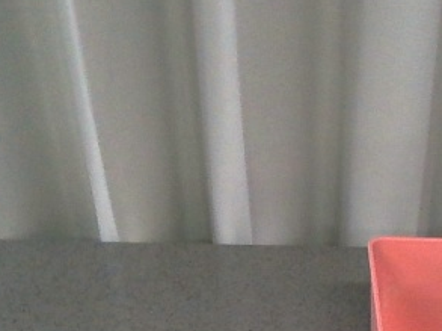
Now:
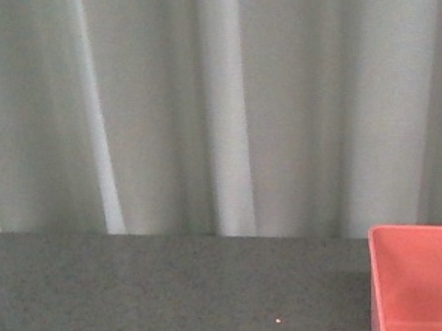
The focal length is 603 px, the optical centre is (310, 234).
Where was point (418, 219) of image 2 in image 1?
[419, 228]
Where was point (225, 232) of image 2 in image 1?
[221, 239]
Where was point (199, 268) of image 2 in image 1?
[194, 277]
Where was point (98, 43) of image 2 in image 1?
[90, 46]
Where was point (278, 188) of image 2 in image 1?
[275, 195]
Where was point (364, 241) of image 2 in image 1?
[363, 250]
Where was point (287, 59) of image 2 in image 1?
[285, 64]
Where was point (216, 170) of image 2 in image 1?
[212, 176]
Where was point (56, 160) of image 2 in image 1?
[48, 166]
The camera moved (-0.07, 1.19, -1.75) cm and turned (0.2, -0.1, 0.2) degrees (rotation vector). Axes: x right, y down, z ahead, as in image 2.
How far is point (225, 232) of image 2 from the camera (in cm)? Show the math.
Same point in image 1: (221, 239)
Lens distortion: small
Corrected for the turn = (221, 239) rotated by (-0.2, 0.1, -0.2) degrees = (222, 241)
Disparity in y = 241 - 232 = 9 px, too small to triangulate
Depth ≈ 73.4 cm
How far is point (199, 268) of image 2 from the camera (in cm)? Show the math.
Same point in image 1: (194, 277)
Lens distortion: small
Corrected for the turn = (194, 277) rotated by (-0.2, 0.1, -0.2) degrees = (195, 280)
Disparity in y = 280 - 268 = 12 px
Pixels from centre = 280 - 234 = 46 px
Depth = (focal length * move down - pixels from centre * move ahead) / disparity = (603 * 1.19 - 46 * (-1.75)) / 12 = (717.57 - (-80.5)) / 12 = 798.07 / 12 = 66.5 cm
